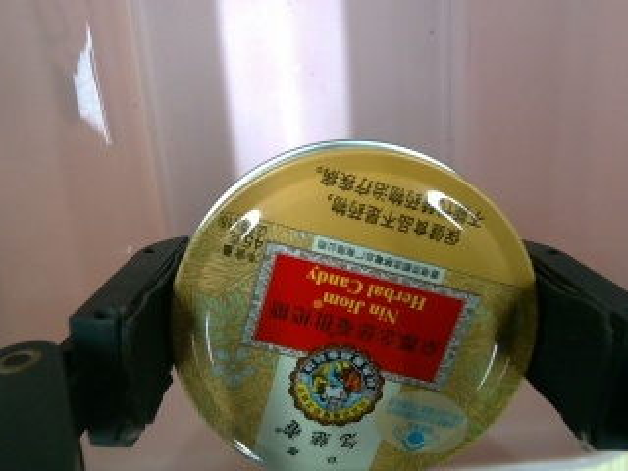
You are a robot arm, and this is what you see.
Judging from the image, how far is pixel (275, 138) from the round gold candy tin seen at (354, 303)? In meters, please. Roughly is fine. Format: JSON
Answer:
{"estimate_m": 0.15}
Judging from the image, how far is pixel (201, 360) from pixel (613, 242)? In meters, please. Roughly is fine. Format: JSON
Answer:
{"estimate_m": 0.23}
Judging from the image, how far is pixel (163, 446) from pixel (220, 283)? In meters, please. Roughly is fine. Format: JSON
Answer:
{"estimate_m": 0.22}
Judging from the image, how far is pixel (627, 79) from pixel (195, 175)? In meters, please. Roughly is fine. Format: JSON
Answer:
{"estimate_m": 0.21}
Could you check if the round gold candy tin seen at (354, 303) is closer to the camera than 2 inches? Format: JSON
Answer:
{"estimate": false}
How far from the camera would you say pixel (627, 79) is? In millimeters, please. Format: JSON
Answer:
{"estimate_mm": 205}
